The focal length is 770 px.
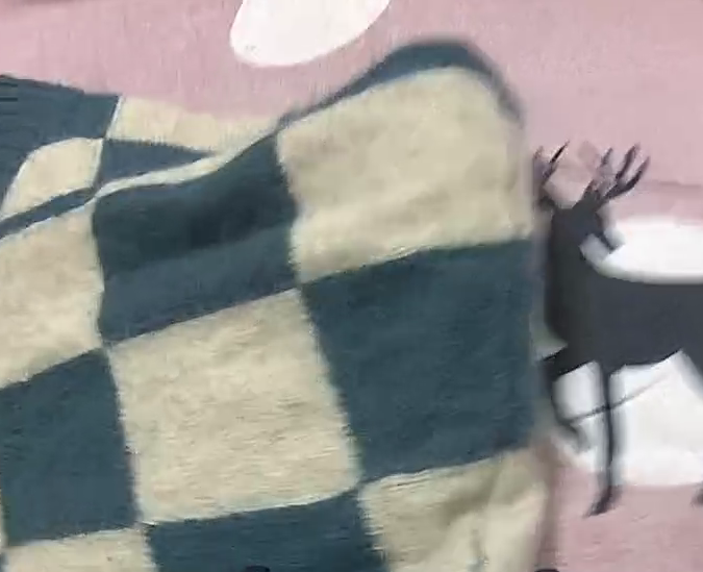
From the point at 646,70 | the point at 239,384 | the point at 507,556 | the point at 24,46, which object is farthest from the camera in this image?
the point at 24,46

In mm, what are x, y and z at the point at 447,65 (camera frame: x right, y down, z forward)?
(21, -50, 169)

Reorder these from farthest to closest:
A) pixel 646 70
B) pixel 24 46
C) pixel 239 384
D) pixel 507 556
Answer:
pixel 24 46
pixel 646 70
pixel 239 384
pixel 507 556

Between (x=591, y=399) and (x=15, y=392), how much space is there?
0.14m

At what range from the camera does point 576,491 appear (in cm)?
15.7

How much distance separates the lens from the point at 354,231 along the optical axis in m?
0.16

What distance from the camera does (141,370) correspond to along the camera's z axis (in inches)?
6.63

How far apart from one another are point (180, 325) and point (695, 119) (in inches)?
5.62

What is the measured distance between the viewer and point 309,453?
150 millimetres

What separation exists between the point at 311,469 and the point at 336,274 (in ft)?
0.13

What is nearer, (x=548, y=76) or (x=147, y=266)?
(x=147, y=266)

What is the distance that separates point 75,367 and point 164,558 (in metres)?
0.05

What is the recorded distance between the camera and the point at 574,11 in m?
0.23

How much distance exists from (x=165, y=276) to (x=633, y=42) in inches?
5.87

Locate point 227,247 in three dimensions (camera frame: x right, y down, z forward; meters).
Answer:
(-0.027, -0.009, 0.172)

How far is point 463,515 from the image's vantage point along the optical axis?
14.0 cm

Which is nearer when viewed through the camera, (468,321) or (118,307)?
(468,321)

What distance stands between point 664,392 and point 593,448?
2.1 cm

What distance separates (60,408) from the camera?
17.3 cm

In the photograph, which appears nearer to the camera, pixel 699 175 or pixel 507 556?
pixel 507 556

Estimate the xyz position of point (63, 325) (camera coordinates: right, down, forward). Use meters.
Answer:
(-0.070, 0.008, 0.180)

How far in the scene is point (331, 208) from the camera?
0.17 metres

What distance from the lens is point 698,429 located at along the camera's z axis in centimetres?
15.4
